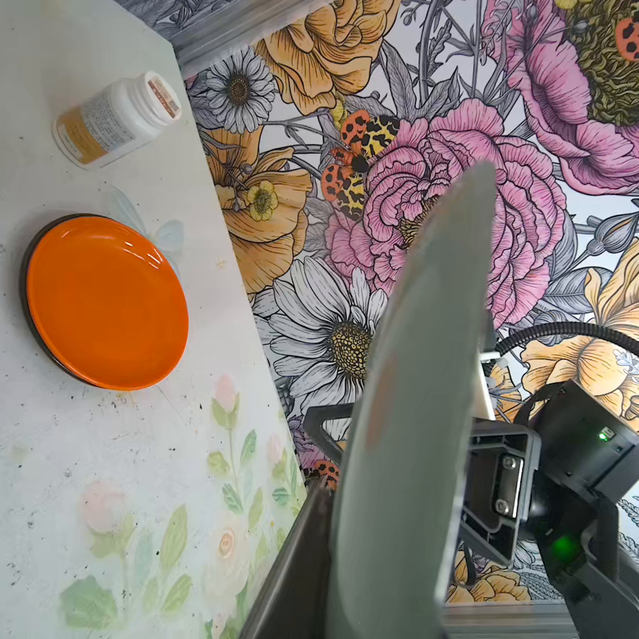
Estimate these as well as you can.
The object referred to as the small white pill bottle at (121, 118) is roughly 0.114 meters long.
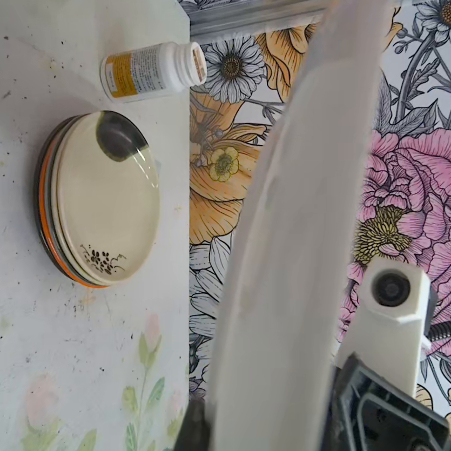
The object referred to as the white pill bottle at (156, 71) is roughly 0.114 meters long.
